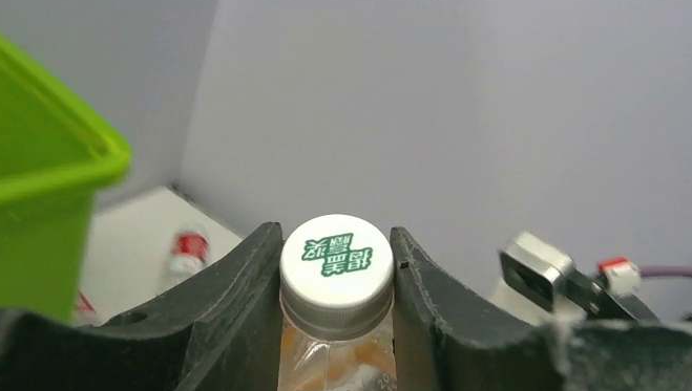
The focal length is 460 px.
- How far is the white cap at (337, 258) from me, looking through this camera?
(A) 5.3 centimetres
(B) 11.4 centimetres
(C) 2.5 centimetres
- B
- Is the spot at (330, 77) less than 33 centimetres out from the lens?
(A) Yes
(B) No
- B
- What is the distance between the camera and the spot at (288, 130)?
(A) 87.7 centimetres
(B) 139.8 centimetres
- A
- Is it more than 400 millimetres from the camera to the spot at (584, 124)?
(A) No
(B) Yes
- B
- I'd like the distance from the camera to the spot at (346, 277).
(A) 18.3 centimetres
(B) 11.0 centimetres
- B
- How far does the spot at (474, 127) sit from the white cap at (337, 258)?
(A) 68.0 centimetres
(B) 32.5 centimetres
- A
